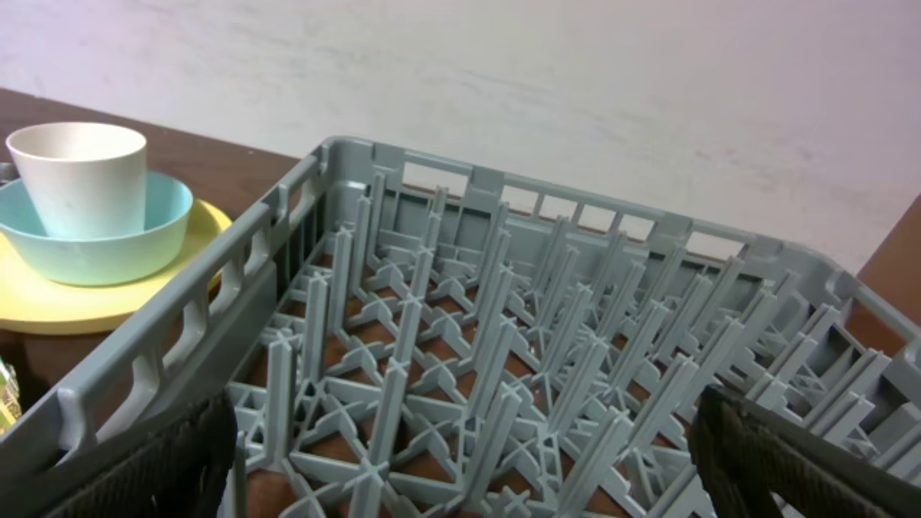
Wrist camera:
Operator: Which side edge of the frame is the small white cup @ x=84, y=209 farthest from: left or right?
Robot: Right
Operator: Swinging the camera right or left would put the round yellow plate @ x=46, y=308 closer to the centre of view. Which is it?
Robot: Left
